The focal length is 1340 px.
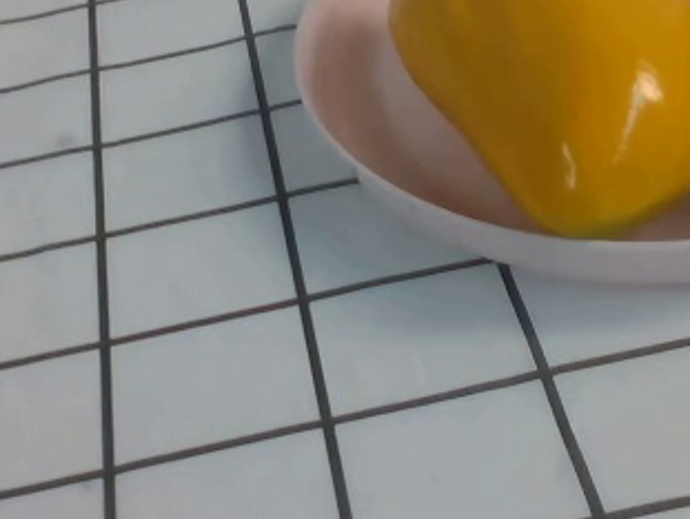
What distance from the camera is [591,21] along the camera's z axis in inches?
11.38

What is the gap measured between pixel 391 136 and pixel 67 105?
0.106m

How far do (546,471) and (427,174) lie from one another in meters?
0.096

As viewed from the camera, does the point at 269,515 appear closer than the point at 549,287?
Yes

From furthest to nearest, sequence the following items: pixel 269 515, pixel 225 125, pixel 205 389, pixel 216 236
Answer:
pixel 225 125 > pixel 216 236 > pixel 205 389 > pixel 269 515

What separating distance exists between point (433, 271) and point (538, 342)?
35 millimetres

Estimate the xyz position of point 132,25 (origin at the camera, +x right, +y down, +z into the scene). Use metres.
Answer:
(-0.068, -0.075, 0.427)

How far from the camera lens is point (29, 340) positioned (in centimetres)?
32.8

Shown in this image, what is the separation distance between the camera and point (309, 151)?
1.194 feet

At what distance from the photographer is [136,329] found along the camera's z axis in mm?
324

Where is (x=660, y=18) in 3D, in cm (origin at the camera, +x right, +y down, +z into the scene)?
(6.8, -5.2, 29.1)

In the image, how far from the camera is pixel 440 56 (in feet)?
1.025

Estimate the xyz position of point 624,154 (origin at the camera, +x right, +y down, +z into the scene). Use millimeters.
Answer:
(59, -22, 282)

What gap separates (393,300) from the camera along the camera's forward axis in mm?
317

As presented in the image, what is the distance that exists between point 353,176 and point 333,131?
0.018 m

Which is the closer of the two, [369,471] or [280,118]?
[369,471]

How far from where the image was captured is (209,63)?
40.4 cm

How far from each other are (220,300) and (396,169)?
5.7 centimetres

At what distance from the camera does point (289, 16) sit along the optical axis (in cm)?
41.7

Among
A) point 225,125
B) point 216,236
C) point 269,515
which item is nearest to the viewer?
point 269,515

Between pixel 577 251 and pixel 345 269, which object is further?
pixel 345 269

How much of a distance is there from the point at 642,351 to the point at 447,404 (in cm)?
4.4

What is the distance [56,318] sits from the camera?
331mm
